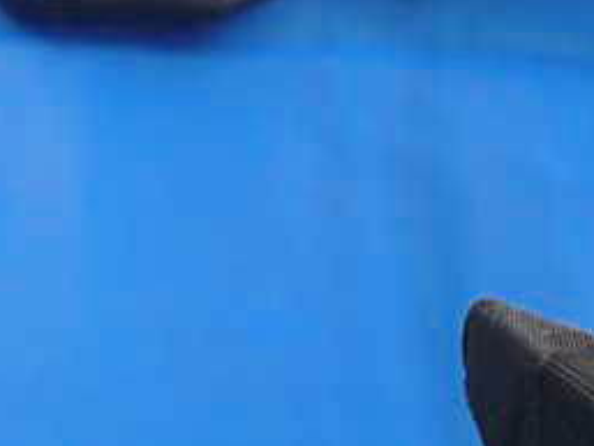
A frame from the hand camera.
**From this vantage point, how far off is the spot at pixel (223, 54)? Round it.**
68 cm

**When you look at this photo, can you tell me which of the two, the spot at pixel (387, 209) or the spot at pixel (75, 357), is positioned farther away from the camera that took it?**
the spot at pixel (387, 209)

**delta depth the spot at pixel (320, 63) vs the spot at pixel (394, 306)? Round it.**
11 cm

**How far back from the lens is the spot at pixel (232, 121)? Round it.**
64 cm

